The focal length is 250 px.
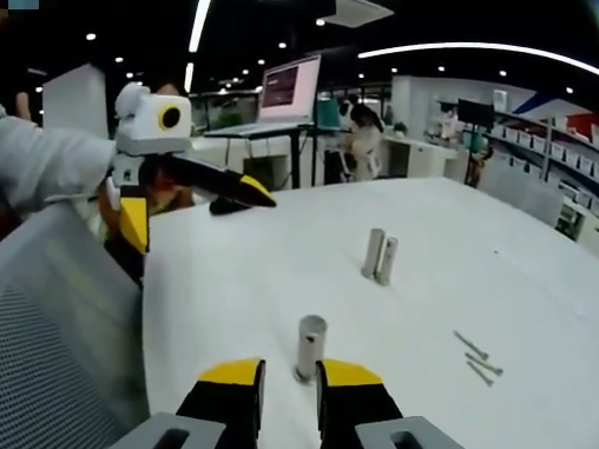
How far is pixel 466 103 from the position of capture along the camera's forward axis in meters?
2.789

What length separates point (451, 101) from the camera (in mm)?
4250

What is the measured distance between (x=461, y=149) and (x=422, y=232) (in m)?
3.881

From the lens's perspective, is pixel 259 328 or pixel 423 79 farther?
pixel 423 79

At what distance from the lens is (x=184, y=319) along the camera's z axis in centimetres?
23.4

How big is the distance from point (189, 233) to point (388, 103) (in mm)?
5707

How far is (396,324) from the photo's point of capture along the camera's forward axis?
23.8 cm

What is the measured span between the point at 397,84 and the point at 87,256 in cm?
607.2

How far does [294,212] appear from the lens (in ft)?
1.727

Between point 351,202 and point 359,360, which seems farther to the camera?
point 351,202

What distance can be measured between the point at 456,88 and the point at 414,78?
1043 millimetres

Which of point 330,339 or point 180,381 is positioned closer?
point 180,381

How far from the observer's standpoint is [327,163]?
237.9 cm

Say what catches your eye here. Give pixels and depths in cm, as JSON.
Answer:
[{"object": "short silver metal pin", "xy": [311, 345], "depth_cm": 15.6}]

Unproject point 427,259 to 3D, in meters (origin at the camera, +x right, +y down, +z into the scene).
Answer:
(0.207, 0.052, 0.362)

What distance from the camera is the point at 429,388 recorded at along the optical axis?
0.162 metres

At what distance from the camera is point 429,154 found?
298.0 centimetres

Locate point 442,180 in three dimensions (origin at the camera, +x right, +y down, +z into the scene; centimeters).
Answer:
(63.6, -20.7, 96.9)
